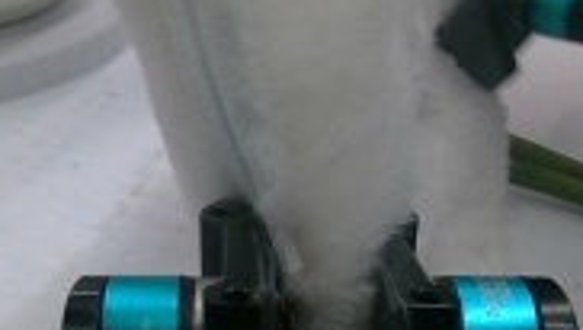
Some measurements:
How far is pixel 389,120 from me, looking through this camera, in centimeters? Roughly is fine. 12 cm
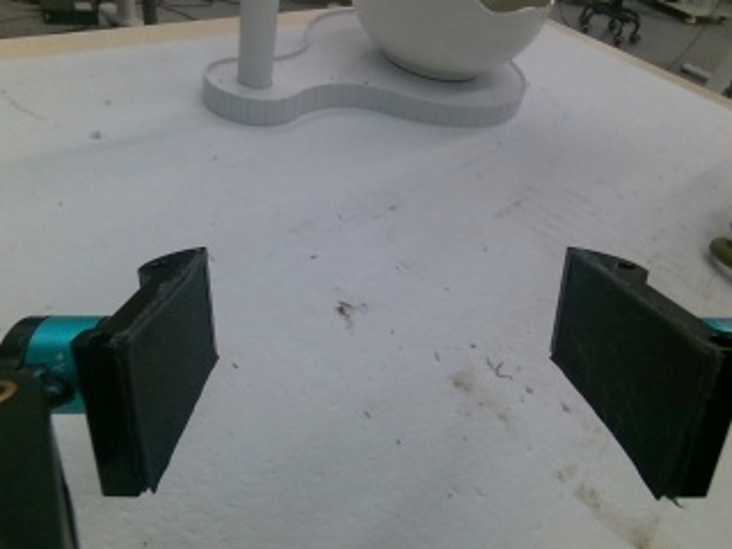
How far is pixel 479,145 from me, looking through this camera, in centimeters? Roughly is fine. 32 cm
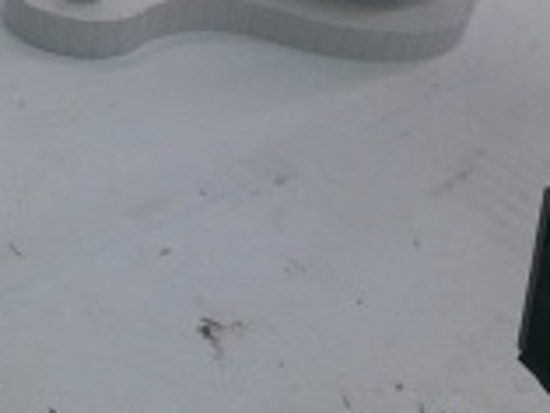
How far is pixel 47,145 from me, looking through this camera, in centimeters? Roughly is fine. 24 cm
